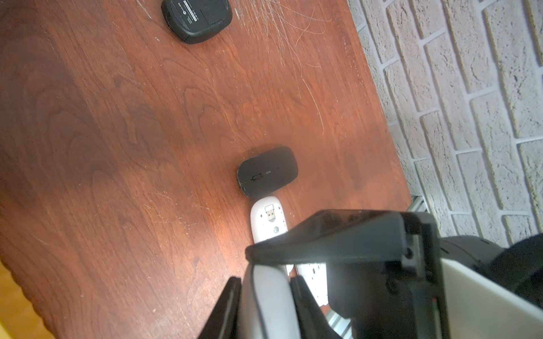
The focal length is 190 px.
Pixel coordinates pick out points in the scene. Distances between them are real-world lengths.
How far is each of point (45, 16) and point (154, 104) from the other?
12.2cm

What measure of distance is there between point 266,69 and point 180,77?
14.9 cm

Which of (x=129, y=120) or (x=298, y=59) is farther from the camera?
(x=298, y=59)

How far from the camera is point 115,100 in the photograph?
220mm

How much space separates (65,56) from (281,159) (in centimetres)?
27.8

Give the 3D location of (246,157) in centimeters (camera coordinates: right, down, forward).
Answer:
(-3.3, -2.5, 29.8)

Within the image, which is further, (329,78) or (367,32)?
(367,32)

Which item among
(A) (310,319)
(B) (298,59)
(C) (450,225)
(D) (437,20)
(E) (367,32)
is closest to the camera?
(A) (310,319)

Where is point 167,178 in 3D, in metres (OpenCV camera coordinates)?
(-0.126, 0.004, 0.238)

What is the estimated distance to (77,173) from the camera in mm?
197

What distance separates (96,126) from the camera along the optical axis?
0.209 m

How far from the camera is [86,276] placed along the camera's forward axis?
192 mm

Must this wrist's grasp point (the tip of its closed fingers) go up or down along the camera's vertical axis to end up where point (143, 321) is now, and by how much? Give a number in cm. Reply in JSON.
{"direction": "down", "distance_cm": 10.3}

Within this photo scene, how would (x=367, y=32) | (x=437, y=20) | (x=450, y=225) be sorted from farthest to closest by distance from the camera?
(x=450, y=225) > (x=367, y=32) > (x=437, y=20)

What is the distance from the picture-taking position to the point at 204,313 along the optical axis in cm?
24.3

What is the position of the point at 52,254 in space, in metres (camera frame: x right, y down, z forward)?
(-0.206, 0.071, 0.181)

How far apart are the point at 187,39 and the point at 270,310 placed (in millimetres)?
306

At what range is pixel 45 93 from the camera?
0.192m

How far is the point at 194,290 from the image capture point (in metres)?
0.240

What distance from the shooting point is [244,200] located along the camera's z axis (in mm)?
287

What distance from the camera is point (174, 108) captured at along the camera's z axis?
9.89 inches

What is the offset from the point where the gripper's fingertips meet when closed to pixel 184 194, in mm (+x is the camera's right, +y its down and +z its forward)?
(-107, -26, 151)

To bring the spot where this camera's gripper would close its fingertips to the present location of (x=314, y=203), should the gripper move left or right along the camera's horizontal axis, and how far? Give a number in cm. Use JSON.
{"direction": "right", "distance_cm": 8.9}

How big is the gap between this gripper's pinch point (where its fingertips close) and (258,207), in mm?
182

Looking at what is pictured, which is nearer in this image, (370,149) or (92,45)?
(92,45)

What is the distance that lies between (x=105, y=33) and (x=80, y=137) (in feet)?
0.392

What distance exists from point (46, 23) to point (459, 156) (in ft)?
2.505
